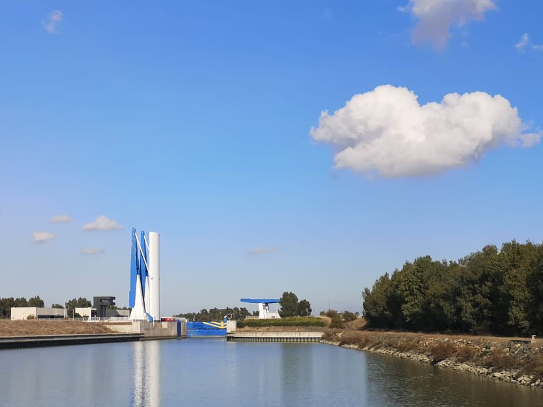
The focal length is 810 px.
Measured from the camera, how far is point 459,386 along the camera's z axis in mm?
36923

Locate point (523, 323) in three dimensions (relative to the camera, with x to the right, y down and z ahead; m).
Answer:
(16.31, 7.92, 55.07)

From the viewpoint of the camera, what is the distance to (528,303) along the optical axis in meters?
55.0

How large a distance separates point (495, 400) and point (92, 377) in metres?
19.6

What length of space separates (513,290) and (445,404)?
28.2m

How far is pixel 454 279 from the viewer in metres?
74.4

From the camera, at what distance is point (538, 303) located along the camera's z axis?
54.3 meters

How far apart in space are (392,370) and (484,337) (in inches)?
559

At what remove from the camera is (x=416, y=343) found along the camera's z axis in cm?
6472

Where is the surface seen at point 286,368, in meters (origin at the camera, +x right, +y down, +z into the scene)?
(0.86, 10.13, 49.99)

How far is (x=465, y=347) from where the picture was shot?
52331 mm

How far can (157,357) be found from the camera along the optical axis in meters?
62.5

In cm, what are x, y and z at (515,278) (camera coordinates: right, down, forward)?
(1611, 509, 5638)

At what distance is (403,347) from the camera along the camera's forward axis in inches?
2608

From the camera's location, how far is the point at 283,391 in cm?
3433

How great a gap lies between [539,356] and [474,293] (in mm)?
26119
